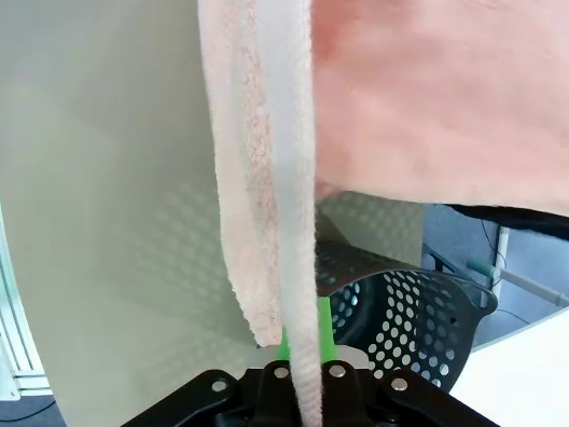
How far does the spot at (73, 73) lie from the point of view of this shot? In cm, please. Depth: 40.2cm.
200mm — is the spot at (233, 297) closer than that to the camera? No.
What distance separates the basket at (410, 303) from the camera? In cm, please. About 49.6cm from the camera.
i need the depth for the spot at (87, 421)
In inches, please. 19.2in, roughly.
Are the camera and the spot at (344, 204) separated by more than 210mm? Yes.
